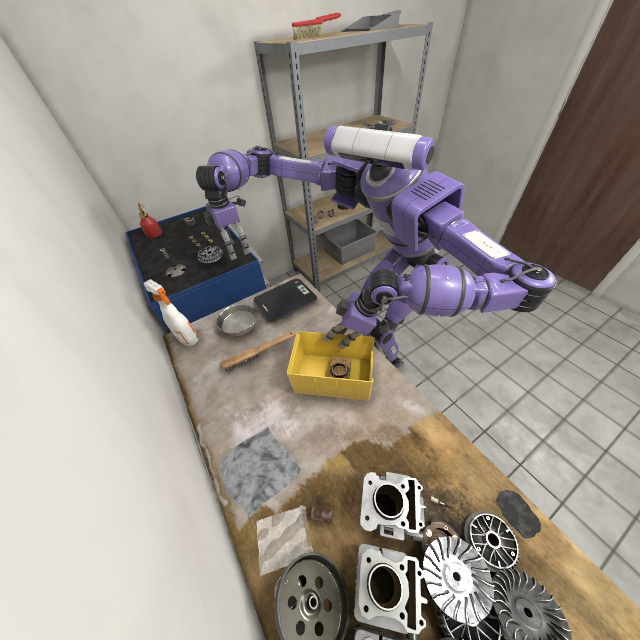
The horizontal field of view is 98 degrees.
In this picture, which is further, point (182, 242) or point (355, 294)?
point (182, 242)

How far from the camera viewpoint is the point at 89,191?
116.8cm

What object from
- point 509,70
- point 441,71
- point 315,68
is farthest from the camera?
point 441,71

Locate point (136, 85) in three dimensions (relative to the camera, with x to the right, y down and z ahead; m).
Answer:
(-0.877, -1.121, 1.329)

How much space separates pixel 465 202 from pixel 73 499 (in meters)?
3.160

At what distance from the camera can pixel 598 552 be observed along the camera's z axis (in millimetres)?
1158

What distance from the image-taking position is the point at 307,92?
175.4 centimetres

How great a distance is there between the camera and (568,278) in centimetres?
221.9

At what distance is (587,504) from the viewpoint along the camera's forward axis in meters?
1.267

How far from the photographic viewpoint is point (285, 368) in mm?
922

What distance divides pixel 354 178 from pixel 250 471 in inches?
40.44

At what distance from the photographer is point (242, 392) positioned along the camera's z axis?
87.4cm

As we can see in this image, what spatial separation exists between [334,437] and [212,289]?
0.780 meters

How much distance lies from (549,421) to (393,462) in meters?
1.353

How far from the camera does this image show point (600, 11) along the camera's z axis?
4.950ft

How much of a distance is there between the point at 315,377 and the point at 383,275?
322 millimetres

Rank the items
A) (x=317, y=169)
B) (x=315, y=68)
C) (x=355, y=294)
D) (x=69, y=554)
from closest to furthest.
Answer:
(x=69, y=554) < (x=355, y=294) < (x=317, y=169) < (x=315, y=68)

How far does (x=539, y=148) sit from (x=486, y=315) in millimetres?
1246

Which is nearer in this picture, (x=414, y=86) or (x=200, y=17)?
(x=200, y=17)

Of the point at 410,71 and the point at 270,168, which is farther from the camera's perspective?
the point at 410,71

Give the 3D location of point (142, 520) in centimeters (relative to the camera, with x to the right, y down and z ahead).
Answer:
(-22.7, 25.6, 35.5)

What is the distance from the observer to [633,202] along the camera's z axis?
1735 mm

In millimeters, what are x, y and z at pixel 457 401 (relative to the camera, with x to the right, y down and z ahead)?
(807, 478, 1631)
